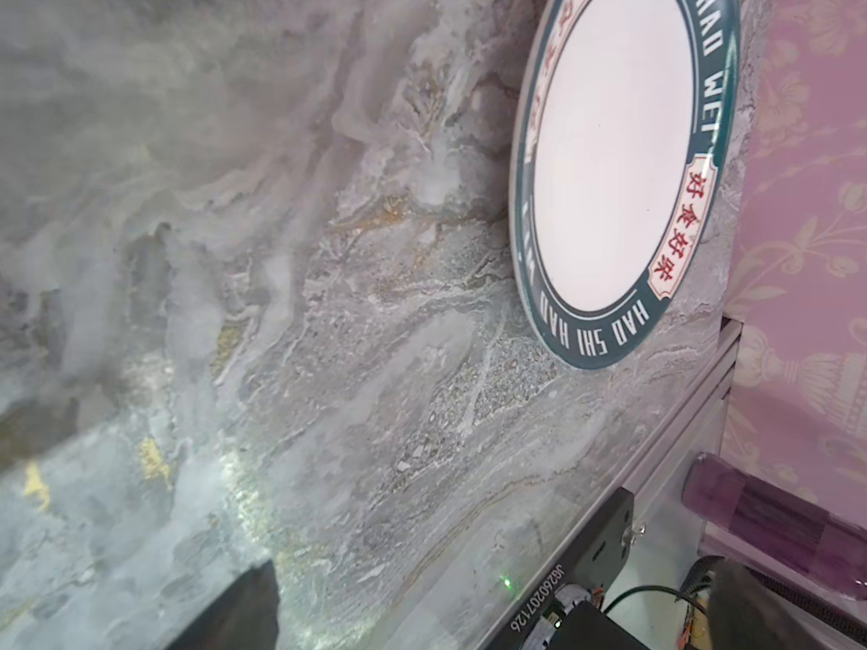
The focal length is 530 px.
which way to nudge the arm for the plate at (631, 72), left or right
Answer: right
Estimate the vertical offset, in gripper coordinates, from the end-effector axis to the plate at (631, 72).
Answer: up 6.5 centimeters
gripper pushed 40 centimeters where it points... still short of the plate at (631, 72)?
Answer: no
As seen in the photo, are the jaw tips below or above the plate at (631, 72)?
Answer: below
